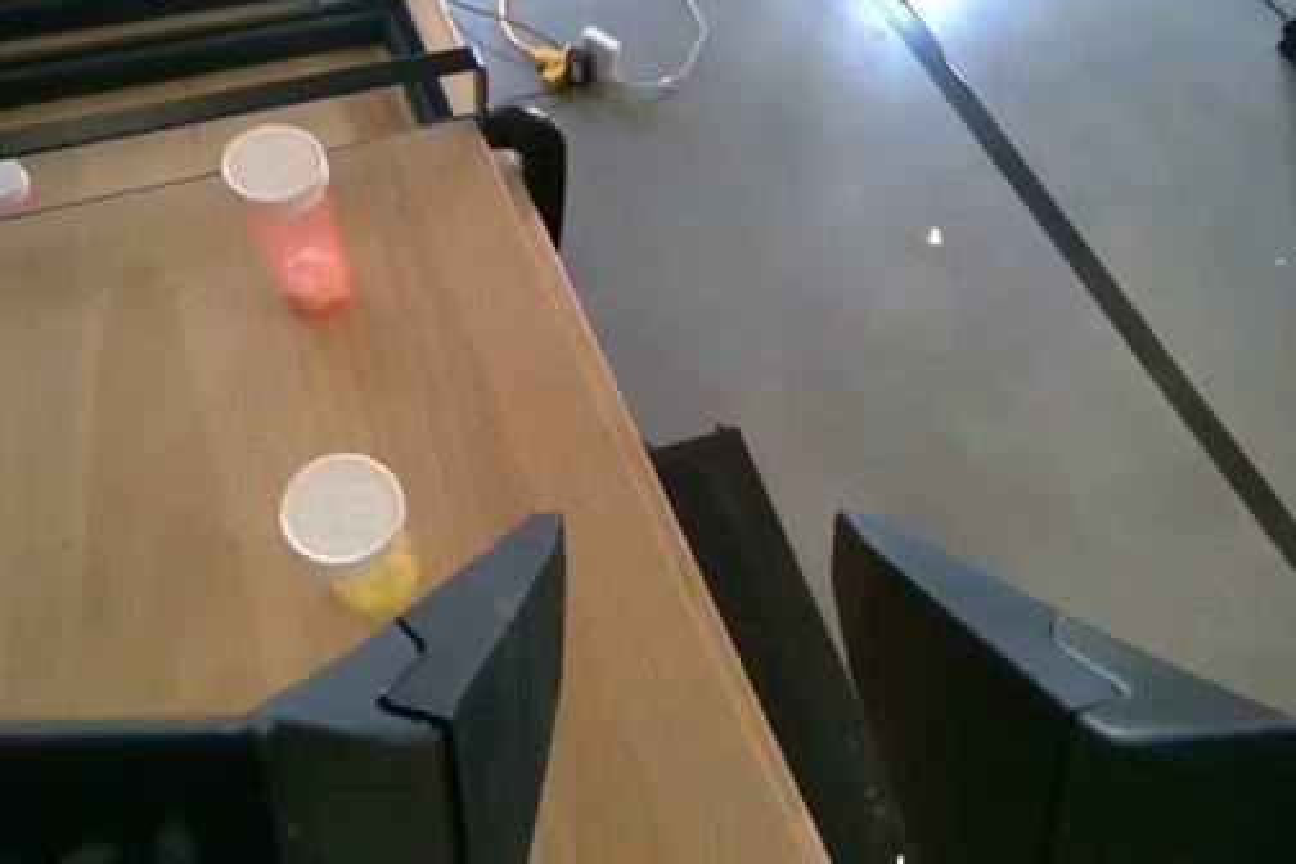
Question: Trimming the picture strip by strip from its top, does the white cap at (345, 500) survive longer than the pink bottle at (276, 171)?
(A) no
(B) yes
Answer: B

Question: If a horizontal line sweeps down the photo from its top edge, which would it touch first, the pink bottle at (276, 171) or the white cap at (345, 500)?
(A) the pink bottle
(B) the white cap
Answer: A

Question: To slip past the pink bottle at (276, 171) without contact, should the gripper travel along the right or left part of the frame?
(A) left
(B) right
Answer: B

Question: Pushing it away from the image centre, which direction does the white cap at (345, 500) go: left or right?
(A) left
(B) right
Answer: A

